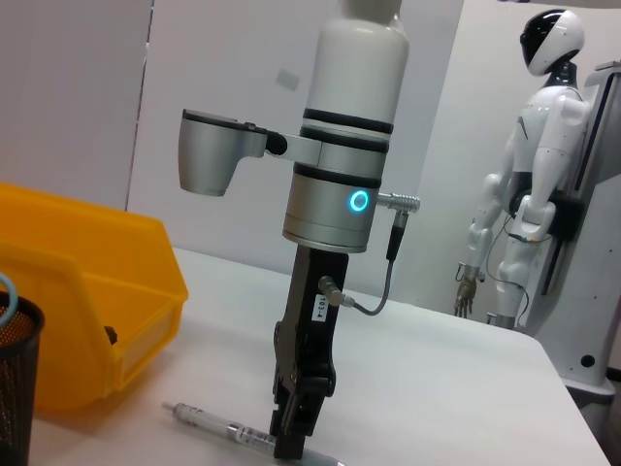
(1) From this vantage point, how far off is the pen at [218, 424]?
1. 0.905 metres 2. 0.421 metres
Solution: 2
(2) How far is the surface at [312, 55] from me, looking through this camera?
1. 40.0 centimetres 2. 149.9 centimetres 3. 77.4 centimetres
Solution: 3
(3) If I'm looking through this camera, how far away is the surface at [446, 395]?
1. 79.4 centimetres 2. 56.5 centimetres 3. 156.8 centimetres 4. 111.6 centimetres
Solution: 2
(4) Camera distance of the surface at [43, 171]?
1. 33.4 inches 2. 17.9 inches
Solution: 1
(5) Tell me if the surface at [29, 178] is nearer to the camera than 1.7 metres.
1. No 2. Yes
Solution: 2
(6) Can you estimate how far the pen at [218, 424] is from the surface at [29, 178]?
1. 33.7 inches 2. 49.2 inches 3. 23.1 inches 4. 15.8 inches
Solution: 3
